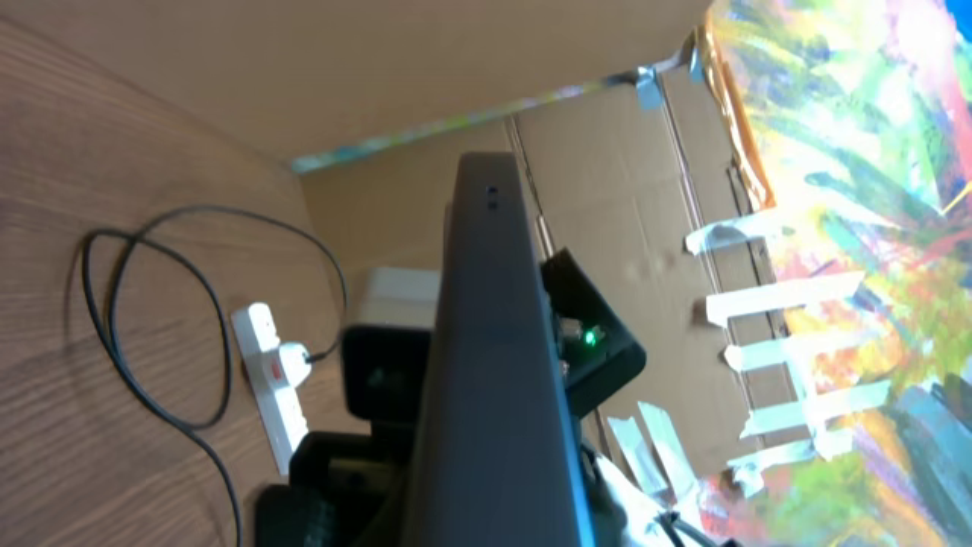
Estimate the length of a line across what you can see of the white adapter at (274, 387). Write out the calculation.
Actual size ≈ 6.2 cm
Opposite edges: (253, 394), (304, 378)
Apparent size = √((304 − 253)² + (394 − 378)²) = 53 px
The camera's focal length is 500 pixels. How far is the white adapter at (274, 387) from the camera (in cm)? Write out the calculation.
Depth = focal length × actual size ÷ apparent size = 500 × 6.2 ÷ 53 = 58.5 cm
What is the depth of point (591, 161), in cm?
97.8
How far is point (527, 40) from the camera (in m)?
0.690
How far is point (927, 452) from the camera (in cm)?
95.4
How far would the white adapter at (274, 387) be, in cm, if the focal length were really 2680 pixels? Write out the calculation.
Depth = focal length × actual size ÷ apparent size = 2680 × 6.2 ÷ 53 = 313.5 cm
